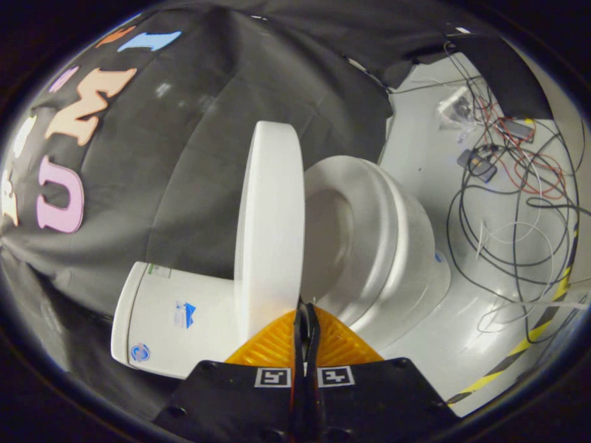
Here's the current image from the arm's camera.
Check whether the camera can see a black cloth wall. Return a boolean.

true

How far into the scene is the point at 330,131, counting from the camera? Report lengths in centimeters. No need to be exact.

71 cm

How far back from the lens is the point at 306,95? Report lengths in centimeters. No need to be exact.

64 cm

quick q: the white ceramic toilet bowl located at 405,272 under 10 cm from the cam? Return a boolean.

false

